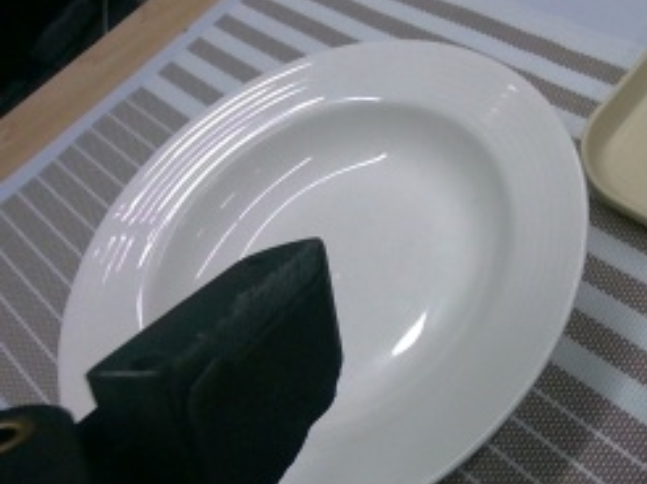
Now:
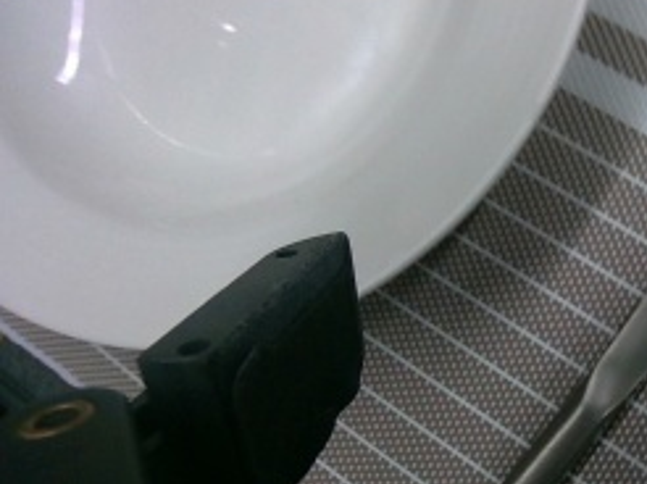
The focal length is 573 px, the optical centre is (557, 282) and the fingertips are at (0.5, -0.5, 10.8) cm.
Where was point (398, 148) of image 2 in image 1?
[427, 400]
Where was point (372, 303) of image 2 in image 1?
out of view
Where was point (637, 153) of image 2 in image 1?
[609, 419]
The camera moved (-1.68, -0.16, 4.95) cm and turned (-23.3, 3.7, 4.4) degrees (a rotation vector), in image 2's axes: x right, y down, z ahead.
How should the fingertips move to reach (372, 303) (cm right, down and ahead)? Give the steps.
Match in image 1: out of view, so can't triangulate
Depth ≈ 16.9 cm
Right of the camera = (x − centre x) × depth ÷ focal length = (372 − 557) × 16.9 ÷ 573 = -5.5 cm
Down from the camera = (y − centre y) × depth ÷ focal length = (303 − 282) × 16.9 ÷ 573 = 0.6 cm
Offset = (right, down, depth) − fingertips = (-5.5, 0.6, 16.9) − (0.5, -0.5, 10.8) = (-6.0, 1.1, 6.1) cm
Between the fingers? no
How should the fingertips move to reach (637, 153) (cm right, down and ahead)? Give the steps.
Match in image 1: (609, 419)
Lens distortion: small
With the camera's turn undone = (609, 419) rotated by (23.3, -3.7, -4.4) degrees = (572, 180)
Shift in x = 572 − 637 = -65 px
Pixels from centre = 572 − 557 = 15 px
Depth = (focal length × move right − pixels from centre × move ahead) ÷ shift = (573 × (-1.68) − 15 × 4.95) ÷ (-65) = (-962.64 − 74.25) ÷ (-65) = -1036.89 ÷ (-65) = 16.0 cm
Right of the camera = (x − centre x) × depth ÷ focal length = (637 − 557) × 16.0 ÷ 573 = 2.2 cm
Down from the camera = (y − centre y) × depth ÷ focal length = (153 − 282) × 16.0 ÷ 573 = -3.6 cm
Offset = (right, down, depth) − fingertips = (2.2, -3.6, 16.0) − (0.5, -0.5, 10.8) = (1.7, -3.1, 5.2) cm
Between the fingers? no
